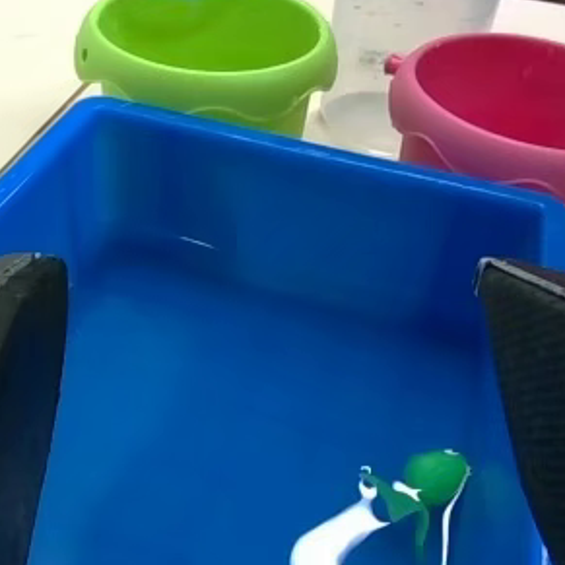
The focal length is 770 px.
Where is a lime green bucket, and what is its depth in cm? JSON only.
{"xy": [243, 53], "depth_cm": 36.2}
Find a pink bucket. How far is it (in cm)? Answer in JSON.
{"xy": [523, 107], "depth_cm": 34.5}
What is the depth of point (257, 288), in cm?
31.6
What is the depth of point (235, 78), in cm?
28.8
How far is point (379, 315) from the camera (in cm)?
29.7
